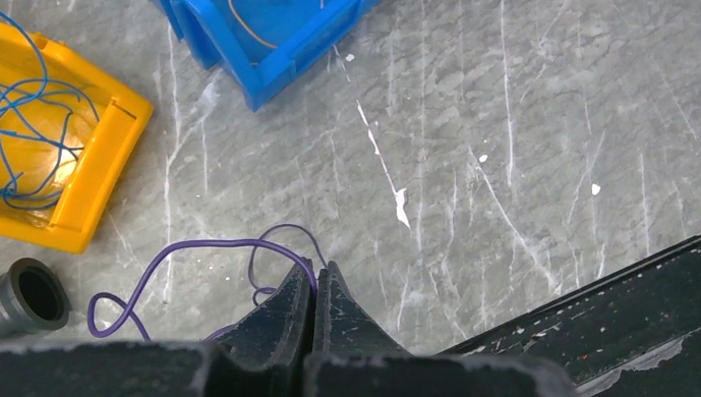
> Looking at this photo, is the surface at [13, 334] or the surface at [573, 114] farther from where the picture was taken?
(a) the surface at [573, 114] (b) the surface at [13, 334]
(a)
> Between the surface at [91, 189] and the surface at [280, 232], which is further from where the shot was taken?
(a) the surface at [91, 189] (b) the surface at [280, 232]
(b)
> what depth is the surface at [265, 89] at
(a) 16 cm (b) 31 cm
(b)
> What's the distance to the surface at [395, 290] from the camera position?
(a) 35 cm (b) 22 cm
(a)
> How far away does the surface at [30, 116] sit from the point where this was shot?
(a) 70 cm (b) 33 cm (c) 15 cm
(b)
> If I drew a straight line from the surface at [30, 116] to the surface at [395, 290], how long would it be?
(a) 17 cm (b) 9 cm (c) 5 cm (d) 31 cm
(d)
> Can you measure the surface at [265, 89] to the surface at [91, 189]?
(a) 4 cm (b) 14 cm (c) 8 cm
(b)
